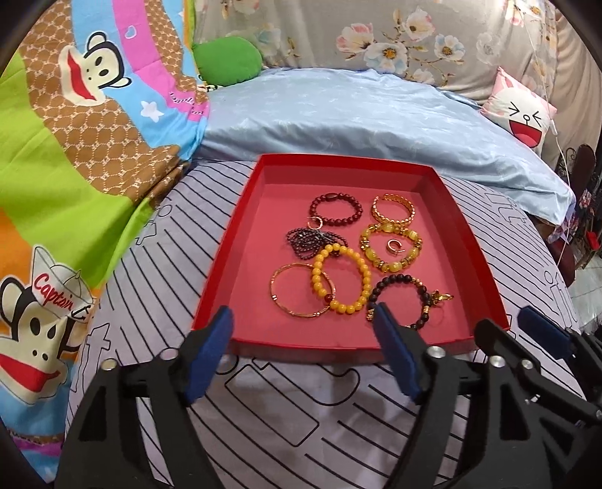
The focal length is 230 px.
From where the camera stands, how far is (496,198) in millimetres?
314

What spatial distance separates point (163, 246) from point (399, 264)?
26.9 centimetres

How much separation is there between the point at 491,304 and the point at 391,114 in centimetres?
49.8

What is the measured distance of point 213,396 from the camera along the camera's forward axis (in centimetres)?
14.5

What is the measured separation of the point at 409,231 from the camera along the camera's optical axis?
248mm

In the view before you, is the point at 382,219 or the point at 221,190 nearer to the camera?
the point at 382,219

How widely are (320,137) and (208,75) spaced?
0.692 metres

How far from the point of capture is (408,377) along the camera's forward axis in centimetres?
6.2

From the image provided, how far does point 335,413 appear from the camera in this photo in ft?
0.453

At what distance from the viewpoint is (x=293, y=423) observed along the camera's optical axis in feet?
0.440

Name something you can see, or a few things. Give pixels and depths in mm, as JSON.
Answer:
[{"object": "red tray", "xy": [467, 240], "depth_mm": 200}]

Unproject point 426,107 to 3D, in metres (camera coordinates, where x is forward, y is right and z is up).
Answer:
(0.599, 0.426, 0.467)

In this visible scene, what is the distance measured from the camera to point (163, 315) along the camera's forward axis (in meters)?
0.191

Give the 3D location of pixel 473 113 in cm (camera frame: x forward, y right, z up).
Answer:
(69.0, 76.8, 58.7)

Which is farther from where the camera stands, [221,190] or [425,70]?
[425,70]

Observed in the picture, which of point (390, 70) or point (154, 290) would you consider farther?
point (390, 70)

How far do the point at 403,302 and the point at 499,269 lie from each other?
6.20 inches

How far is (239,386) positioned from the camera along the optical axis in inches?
6.03
